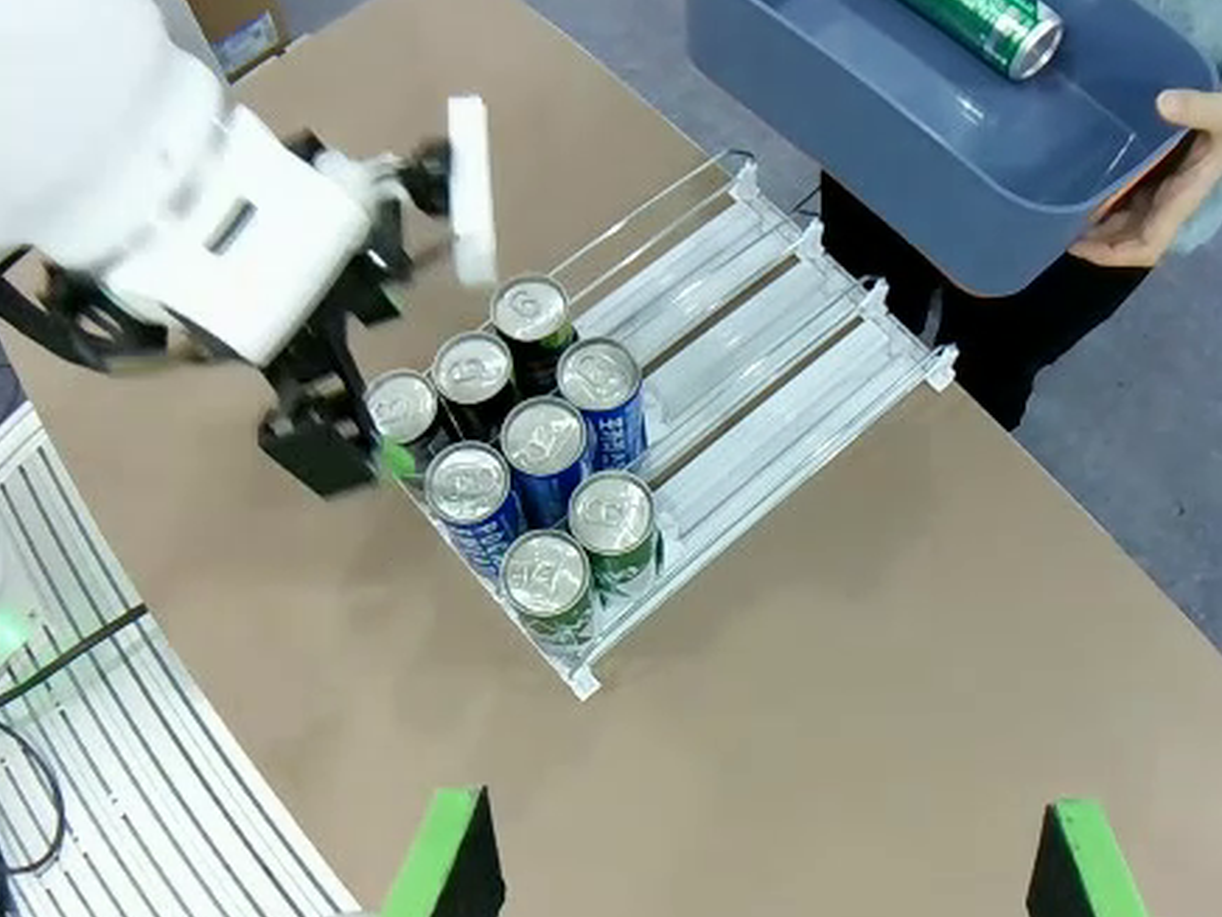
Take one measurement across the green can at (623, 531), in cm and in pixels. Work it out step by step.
Real size ≈ 4.9 cm
Opposite edges: (574, 540), (657, 525)
Size in pixels = √((657 − 574)² + (540 − 525)²) = 84 px
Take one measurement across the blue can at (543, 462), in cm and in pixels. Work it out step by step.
Real size ≈ 4.9 cm
Opposite edges: (513, 473), (589, 446)
Size in pixels = √((589 − 513)² + (473 − 446)²) = 81 px
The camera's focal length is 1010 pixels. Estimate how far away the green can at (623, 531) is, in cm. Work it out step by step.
Depth = focal length × real size / size in pixels = 1010 × 4.9 / 84 = 58.9 cm
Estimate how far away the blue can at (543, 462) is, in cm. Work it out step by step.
Depth = focal length × real size / size in pixels = 1010 × 4.9 / 81 = 61.1 cm
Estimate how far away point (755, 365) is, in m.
0.770
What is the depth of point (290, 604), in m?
0.700
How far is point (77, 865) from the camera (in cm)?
74.6
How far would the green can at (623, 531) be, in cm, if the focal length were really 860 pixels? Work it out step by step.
Depth = focal length × real size / size in pixels = 860 × 4.9 / 84 = 50.2 cm
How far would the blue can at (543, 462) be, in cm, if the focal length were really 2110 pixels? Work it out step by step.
Depth = focal length × real size / size in pixels = 2110 × 4.9 / 81 = 127.6 cm
